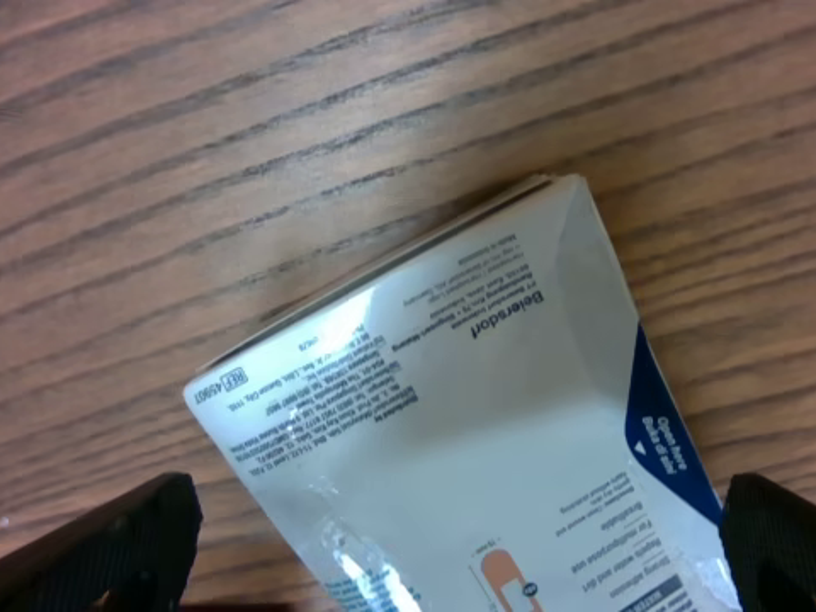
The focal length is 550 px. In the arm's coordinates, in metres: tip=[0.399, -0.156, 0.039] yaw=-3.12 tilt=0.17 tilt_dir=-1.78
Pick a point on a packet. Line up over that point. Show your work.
Packet: pixel (441, 419)
Spot straight below the gripper: (449, 479)
Gap right in the picture ≈ -0.001 m
Gap up in the picture ≈ 0.012 m
Picture right, in the arm's axes = (cos(yaw), sin(yaw)) = (cos(-3.12), sin(-3.12)) = (-1.000, -0.022)
Picture up, in the arm's axes = (-sin(yaw), cos(yaw)) = (0.022, -1.000)
Move = gap right × picture right + gap up × picture up = -0.001 × (-1.000, -0.022) + 0.012 × (0.022, -1.000) = (0.001, -0.012) m
Goal = tip + move = (0.399, -0.156) + (0.001, -0.012) = (0.400, -0.168) m
Length of the move = √(0.001² + (-0.012)²) = 0.012 m
Lined up already (within 0.02 m)? 0.012 < 0.02, so yes
